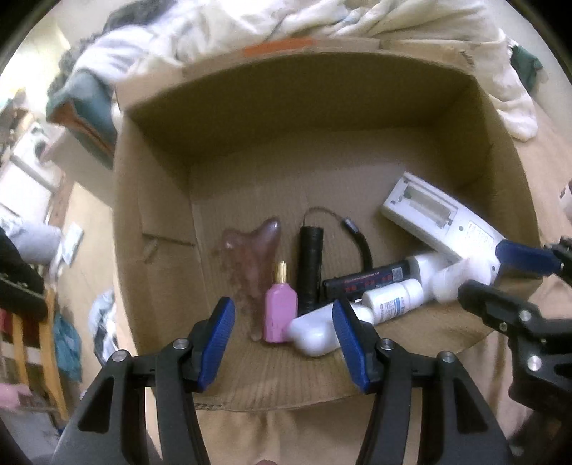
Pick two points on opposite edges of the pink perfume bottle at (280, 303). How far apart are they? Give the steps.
Physical size ≈ 6.2 cm
Endpoints: (279, 342), (283, 261)
Size in pixels = √((283 - 279)² + (342 - 261)²) = 81 px
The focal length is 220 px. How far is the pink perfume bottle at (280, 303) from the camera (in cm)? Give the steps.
Distance from the camera = focal length · physical size / size in pixels = 220 · 6.2 / 81 = 16.8 cm
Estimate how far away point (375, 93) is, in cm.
13.7
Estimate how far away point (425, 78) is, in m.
0.111
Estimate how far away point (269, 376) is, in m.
0.112
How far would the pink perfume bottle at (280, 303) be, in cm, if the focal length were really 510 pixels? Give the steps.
Distance from the camera = focal length · physical size / size in pixels = 510 · 6.2 / 81 = 39.0 cm
